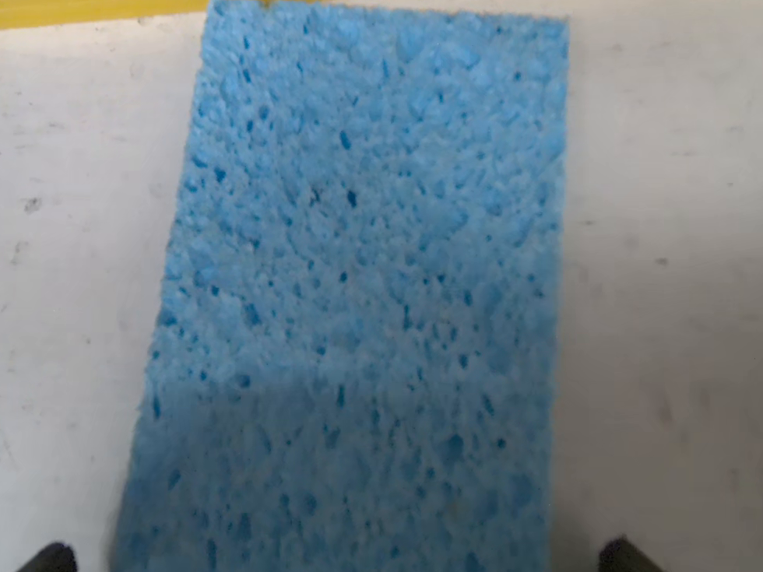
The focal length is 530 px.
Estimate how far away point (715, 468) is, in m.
0.10
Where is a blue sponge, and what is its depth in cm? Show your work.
Position in the image: (332, 543)
Endpoints: (162, 309), (552, 377)
Apparent span = sqrt((552 - 162)^2 + (377 - 309)^2) = 396 px
Actual span: about 7.3 cm
Distance = focal length * actual span / apparent span = 530 * 7.3 / 396 = 9.8 cm
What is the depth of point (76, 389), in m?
0.11
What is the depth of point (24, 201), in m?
0.12
